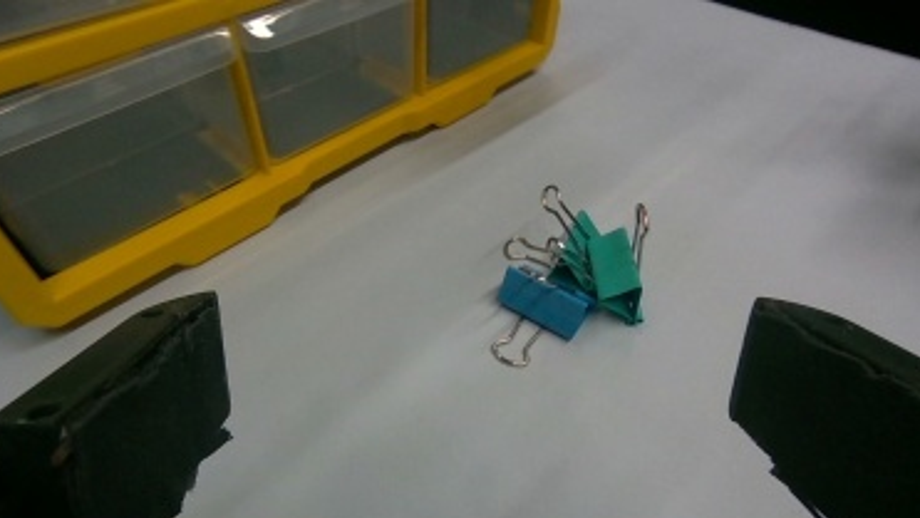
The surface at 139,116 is 3 in above the table.
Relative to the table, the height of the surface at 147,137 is 3 in.
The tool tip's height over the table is 5 in.
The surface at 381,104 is 1 in above the table.
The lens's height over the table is 8 in.
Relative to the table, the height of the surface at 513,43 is 1 in.
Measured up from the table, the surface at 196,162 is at 2 in.
